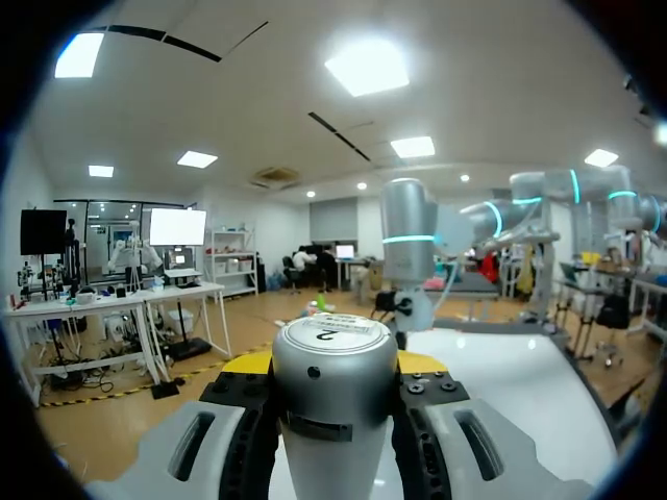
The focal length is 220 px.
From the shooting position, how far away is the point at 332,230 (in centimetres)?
575.6

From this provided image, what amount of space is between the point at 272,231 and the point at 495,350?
5.57 m

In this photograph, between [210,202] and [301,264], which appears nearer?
[210,202]

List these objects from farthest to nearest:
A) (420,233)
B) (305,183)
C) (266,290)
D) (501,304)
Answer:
(266,290)
(305,183)
(501,304)
(420,233)

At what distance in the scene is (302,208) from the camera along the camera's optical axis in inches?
243.53

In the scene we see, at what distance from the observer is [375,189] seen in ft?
16.62

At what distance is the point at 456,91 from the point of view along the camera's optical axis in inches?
60.13

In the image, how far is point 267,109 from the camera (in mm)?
1998

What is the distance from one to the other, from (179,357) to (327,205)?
4.97m

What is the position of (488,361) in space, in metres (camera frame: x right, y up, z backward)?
(0.391, -0.273, -0.433)

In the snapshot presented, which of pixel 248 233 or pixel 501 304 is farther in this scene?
pixel 248 233

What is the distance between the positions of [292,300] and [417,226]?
430.4cm

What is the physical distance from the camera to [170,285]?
1.62m

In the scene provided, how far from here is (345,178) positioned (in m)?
4.37

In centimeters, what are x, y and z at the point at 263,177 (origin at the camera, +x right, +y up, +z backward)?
(-158.7, 169.0, -425.0)

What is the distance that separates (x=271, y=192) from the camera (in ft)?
17.00

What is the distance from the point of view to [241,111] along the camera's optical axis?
195.2cm

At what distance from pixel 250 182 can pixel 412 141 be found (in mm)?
3493

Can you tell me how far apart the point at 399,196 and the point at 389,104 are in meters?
2.31

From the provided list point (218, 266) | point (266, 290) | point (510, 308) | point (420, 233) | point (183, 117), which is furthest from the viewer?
point (266, 290)

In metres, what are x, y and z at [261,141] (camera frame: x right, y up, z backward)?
(-1.120, 1.688, -2.736)

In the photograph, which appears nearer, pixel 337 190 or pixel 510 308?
pixel 510 308

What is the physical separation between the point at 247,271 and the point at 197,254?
4.158 ft
